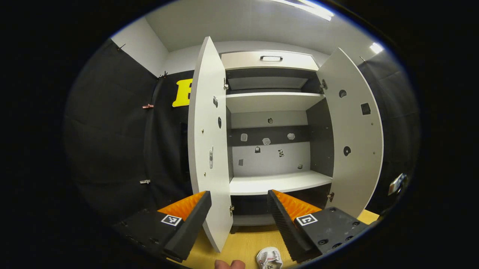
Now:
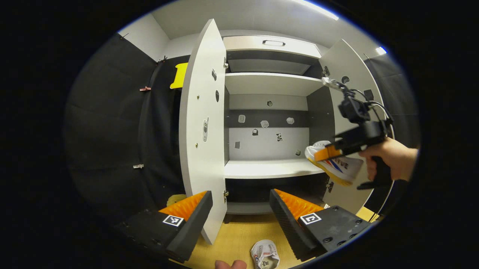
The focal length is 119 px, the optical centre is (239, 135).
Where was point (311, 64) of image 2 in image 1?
[309, 77]
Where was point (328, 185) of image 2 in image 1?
[329, 195]
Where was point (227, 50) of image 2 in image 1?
[226, 70]
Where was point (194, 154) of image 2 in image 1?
[203, 181]
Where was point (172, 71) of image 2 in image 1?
[174, 88]
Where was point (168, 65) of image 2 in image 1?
[169, 81]
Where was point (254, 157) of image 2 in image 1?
[258, 173]
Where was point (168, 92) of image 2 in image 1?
[171, 110]
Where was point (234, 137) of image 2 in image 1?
[238, 155]
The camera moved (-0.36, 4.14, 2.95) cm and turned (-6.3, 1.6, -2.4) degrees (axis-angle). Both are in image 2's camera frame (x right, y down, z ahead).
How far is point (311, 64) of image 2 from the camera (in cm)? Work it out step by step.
Match in image 1: (309, 77)
Lens distortion: too large to triangulate
Depth by eye: about 47.3 cm
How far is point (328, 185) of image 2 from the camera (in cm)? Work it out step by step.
Match in image 1: (329, 195)
Lens distortion: too large to triangulate
Depth by eye: about 36.8 cm
